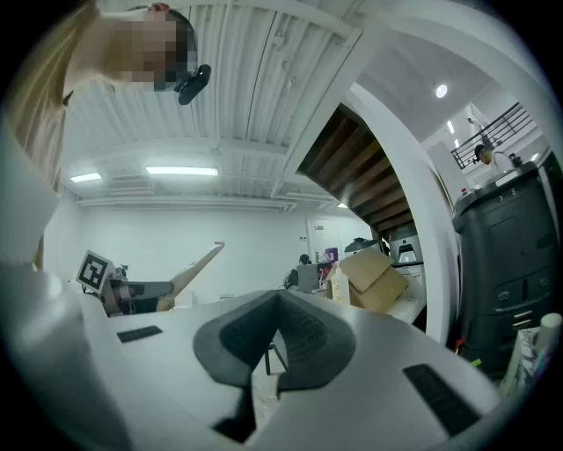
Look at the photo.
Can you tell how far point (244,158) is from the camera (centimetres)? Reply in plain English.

Measured from the camera, point (244,158) is 218.9 centimetres away.

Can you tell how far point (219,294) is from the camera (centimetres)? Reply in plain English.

Measured from the camera, point (219,294) is 256.6 centimetres away.

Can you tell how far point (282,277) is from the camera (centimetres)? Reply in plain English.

Measured from the camera, point (282,277) is 307.1 centimetres away.

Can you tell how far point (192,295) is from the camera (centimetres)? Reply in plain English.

Measured from the camera, point (192,295) is 216.8 centimetres away.

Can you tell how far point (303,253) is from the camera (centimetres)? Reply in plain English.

Measured from the camera, point (303,253) is 341.8 centimetres away.

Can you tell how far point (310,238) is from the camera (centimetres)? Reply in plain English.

Measured from the camera, point (310,238) is 358.5 centimetres away.

